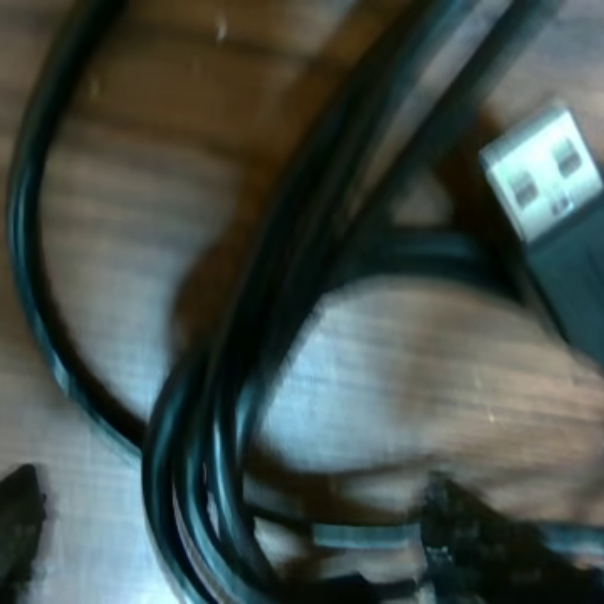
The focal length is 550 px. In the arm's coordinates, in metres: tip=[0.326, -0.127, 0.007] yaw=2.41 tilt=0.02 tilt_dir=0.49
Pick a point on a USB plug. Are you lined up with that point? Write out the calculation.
USB plug: pixel (589, 260)
Where the gripper would land: (233, 491)
Gap right in the image ≈ 0.047 m
Gap up in the image ≈ 0.046 m
Image right, in the arm's axes = (cos(yaw), sin(yaw)) = (cos(2.41), sin(2.41)) = (-0.744, 0.668)
Image up, in the arm's axes = (-sin(yaw), cos(yaw)) = (-0.668, -0.744)
Move = gap right × image right + gap up × image up = 0.047 × (-0.744, 0.668) + 0.046 × (-0.668, -0.744) = (-0.066, -0.003) m
Target = tip + move = (0.326, -0.127) + (-0.066, -0.003) = (0.260, -0.130) m
Length of the move = √((-0.066)² + (-0.003)²) = 0.066 m
Lined up (within 0.02 m)? 0.066 ≥ 0.02, so no
